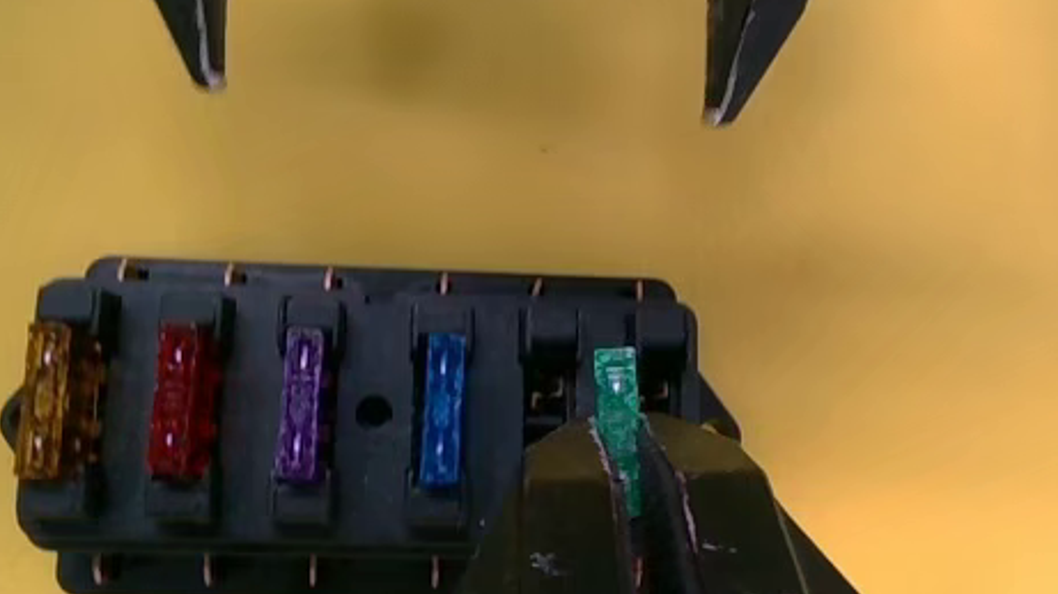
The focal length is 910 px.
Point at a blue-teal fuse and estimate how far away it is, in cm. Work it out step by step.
Location: (439, 471)
Edge pixels: (438, 488), (446, 334)
Size in the image = √((446 - 438)² + (488 - 334)²) = 154 px
Actual size ≈ 2.0 cm
Distance = focal length × actual size / size in the image = 910 × 2.0 / 154 = 11.8 cm
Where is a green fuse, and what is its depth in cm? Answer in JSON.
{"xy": [618, 402], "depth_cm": 10.4}
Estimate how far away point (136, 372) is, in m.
0.121
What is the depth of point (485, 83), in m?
0.153
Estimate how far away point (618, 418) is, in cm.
10.1
